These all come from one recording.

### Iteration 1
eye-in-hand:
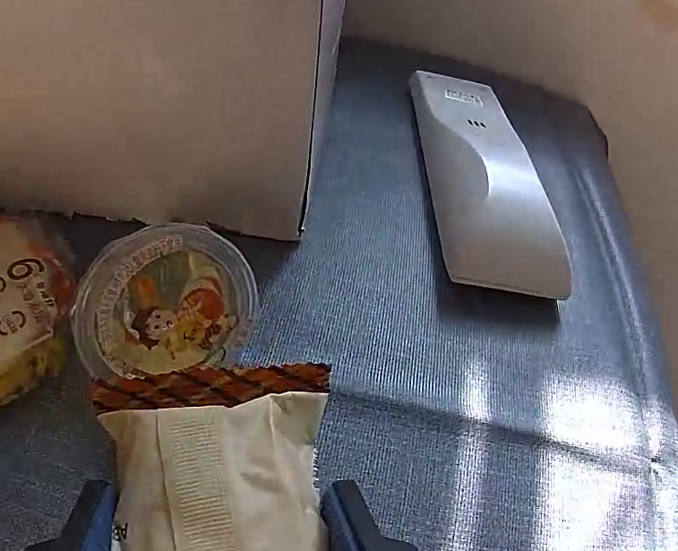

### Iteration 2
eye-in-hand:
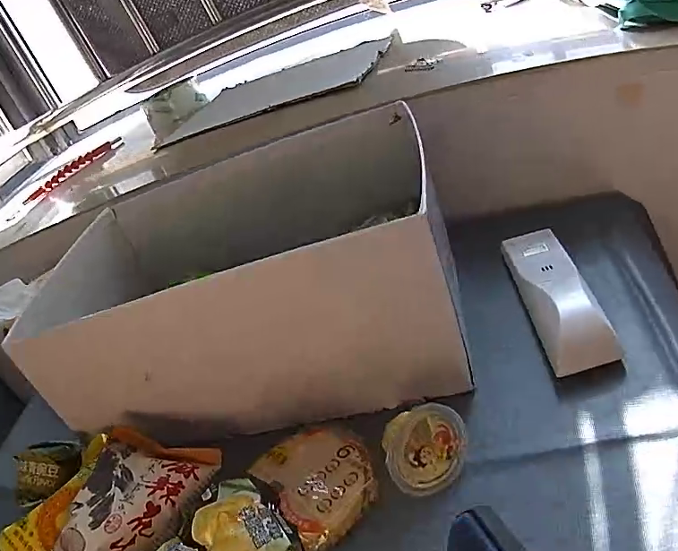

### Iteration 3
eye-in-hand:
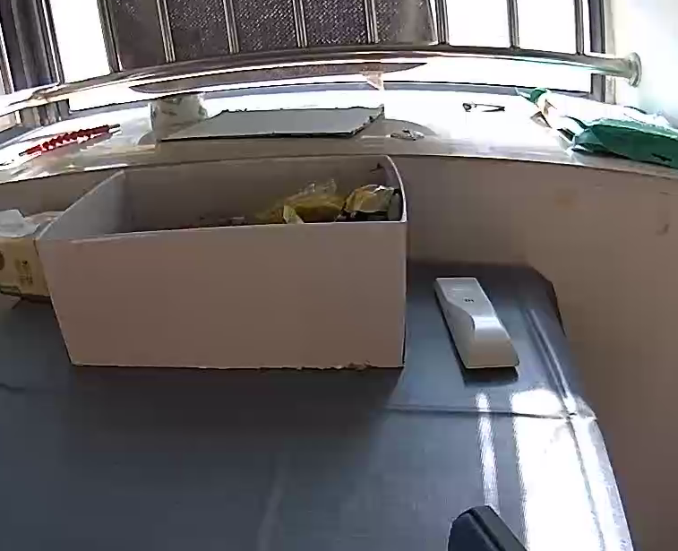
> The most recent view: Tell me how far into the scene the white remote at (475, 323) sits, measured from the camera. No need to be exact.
436 mm
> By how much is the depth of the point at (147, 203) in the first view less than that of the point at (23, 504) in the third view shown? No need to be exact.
115 mm
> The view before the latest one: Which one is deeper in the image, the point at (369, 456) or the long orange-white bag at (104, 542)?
the point at (369, 456)
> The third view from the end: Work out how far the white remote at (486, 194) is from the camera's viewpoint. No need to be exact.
180 mm
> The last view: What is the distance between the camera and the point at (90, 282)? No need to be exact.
399 mm
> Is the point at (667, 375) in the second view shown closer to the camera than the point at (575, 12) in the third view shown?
yes
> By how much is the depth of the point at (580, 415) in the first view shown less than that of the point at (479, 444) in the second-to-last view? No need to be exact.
128 mm
